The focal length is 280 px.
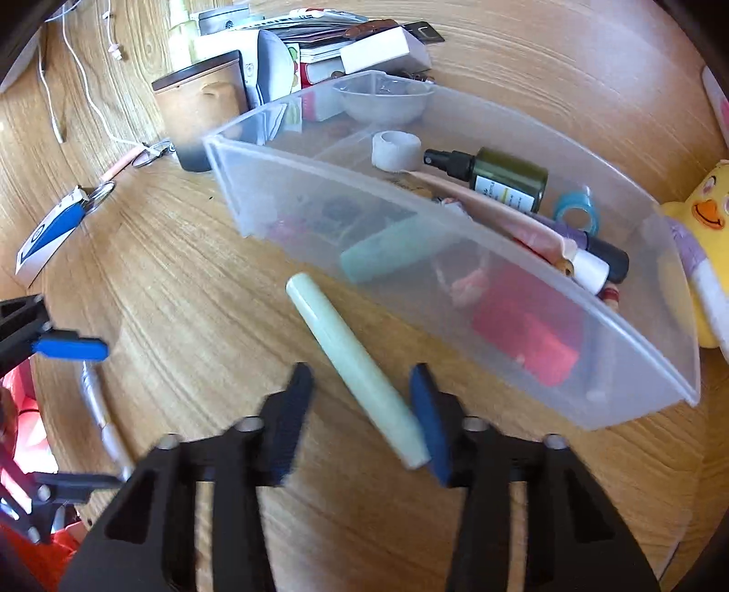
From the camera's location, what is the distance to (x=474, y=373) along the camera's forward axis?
128 millimetres

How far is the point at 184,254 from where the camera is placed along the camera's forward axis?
175mm

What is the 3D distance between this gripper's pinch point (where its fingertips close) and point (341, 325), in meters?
0.028

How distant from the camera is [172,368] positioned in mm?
129

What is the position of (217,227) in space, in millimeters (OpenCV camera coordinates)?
(-107, -57, 188)

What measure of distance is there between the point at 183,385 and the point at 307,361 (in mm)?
71

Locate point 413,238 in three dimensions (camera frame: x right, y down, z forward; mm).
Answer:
(18, -21, 90)

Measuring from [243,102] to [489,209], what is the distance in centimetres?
24.3

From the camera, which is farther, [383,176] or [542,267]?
[383,176]

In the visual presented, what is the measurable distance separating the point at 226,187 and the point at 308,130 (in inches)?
2.98

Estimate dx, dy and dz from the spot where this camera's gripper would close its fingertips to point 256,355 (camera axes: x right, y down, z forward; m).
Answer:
(-0.053, -0.010, 0.006)

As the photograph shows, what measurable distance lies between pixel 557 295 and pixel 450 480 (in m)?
0.060

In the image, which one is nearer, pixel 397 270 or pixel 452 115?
pixel 397 270

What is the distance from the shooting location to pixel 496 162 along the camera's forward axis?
0.528 ft

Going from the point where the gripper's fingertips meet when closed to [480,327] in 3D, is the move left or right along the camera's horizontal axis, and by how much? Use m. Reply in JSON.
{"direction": "right", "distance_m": 0.048}

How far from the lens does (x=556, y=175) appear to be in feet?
0.511

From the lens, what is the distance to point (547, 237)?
0.132 metres

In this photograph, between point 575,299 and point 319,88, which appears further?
point 319,88

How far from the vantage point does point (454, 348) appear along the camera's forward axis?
13.3 cm

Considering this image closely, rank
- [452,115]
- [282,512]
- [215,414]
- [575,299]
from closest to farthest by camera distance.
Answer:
[575,299], [282,512], [215,414], [452,115]

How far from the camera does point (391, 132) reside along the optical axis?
0.202 metres

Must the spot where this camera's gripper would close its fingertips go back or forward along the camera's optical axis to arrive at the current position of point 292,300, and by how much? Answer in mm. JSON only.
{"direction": "forward", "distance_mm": 23}

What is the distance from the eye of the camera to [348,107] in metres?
0.189

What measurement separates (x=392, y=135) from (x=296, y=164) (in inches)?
5.80

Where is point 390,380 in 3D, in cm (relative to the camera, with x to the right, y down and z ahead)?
(1.4, 3.6, 12.8)

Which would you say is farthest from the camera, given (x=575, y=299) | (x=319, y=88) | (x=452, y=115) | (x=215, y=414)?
(x=452, y=115)

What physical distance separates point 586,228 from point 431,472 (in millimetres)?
192
